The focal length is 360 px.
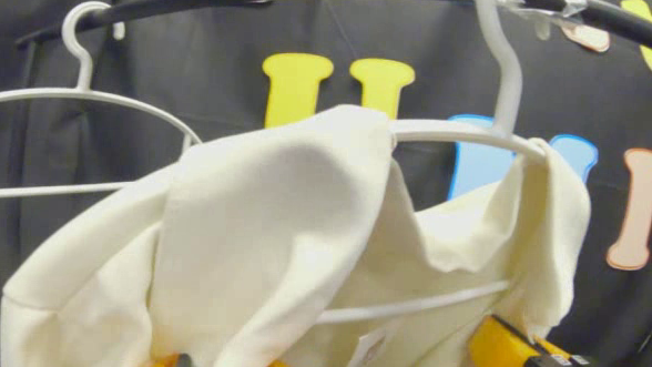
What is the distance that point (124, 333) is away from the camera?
10.2 cm

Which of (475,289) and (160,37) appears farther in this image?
(160,37)

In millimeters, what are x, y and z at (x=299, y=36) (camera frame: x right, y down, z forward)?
(-39, -380, 748)

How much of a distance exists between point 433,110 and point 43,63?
0.947 metres

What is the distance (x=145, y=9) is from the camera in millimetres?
205

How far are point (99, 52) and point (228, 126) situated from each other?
488mm

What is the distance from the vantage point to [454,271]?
0.162 metres

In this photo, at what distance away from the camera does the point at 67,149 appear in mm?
750

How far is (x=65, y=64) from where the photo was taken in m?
0.699

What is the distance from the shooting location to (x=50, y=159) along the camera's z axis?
70.8cm

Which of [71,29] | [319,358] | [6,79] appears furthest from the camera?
[6,79]

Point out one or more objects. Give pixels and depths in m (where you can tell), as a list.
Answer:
- cream shirt (276, 242): 0.106 m
- white hanger (465, 133)
- empty hanger (20, 146)

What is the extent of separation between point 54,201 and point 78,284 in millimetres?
887

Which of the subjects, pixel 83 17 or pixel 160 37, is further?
pixel 160 37

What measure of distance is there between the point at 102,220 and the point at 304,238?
0.218 ft

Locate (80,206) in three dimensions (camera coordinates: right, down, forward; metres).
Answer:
(-0.672, 0.079, 0.806)

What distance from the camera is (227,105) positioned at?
0.775m

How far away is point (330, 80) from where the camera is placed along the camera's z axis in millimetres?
740
